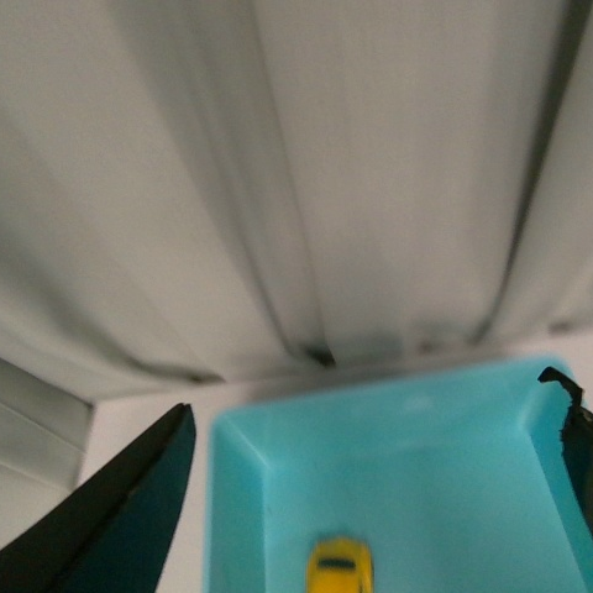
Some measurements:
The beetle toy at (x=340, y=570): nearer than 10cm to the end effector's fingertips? No
